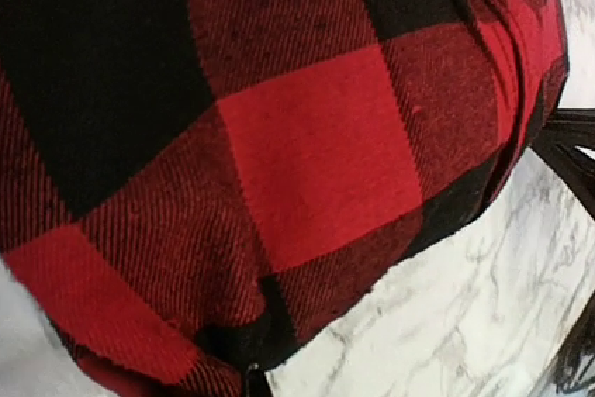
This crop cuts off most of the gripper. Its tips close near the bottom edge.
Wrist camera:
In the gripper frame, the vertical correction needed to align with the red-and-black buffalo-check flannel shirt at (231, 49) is 7 cm up.
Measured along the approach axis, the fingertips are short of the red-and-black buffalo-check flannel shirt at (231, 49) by 3 cm.
